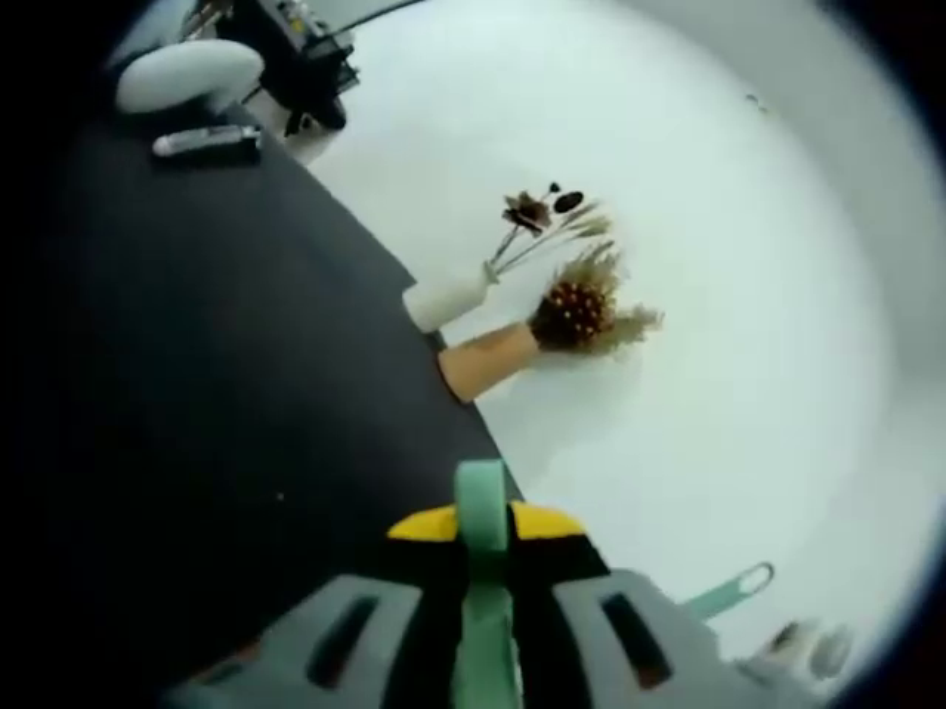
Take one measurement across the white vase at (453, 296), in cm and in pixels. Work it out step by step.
Real span: about 6.3 cm
Edges: (442, 275), (462, 314)
Span in the image = sqrt((462 - 442)^2 + (314 - 275)^2) = 44 px
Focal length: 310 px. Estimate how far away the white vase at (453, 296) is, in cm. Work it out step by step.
Depth = focal length * real span / span in the image = 310 * 6.3 / 44 = 44.4 cm
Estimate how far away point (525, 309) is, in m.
0.591
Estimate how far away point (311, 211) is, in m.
0.229
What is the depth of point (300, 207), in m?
0.210
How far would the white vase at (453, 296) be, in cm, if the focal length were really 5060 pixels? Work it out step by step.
Depth = focal length * real span / span in the image = 5060 * 6.3 / 44 = 724.5 cm
